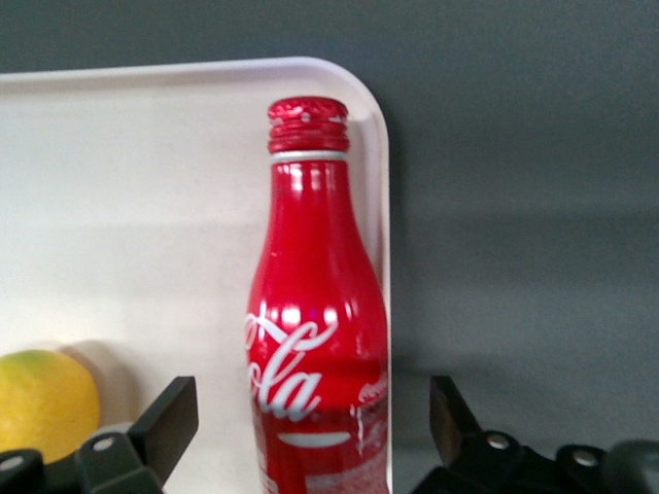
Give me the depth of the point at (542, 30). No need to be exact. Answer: About 159 mm from the camera.
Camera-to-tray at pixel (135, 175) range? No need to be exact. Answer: Looks like 179 mm.
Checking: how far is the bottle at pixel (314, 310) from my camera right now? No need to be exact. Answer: 128 mm or so.
